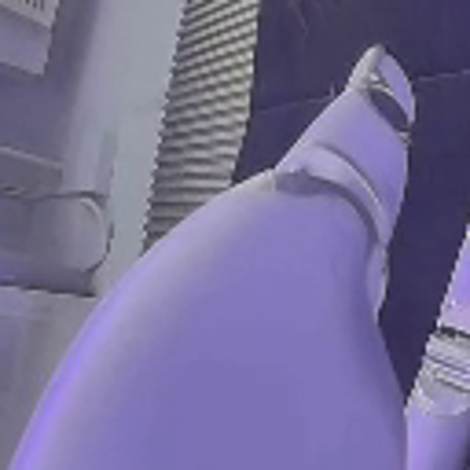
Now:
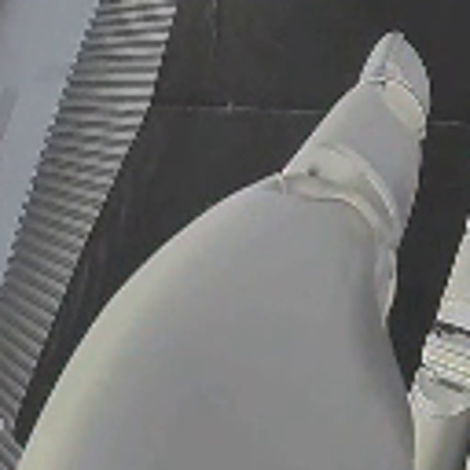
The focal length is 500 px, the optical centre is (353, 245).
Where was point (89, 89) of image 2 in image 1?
[188, 112]
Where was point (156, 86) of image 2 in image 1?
[252, 93]
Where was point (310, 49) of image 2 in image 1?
[409, 12]
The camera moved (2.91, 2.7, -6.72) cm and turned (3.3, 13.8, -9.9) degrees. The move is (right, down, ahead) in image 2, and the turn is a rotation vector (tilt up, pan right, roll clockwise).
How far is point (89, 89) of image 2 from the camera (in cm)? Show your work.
Same point in image 1: (188, 112)
Lens distortion: too large to triangulate
Depth ≈ 147.8 cm
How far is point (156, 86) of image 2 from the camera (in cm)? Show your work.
Same point in image 1: (252, 93)
Lens distortion: too large to triangulate
Depth ≈ 125.9 cm
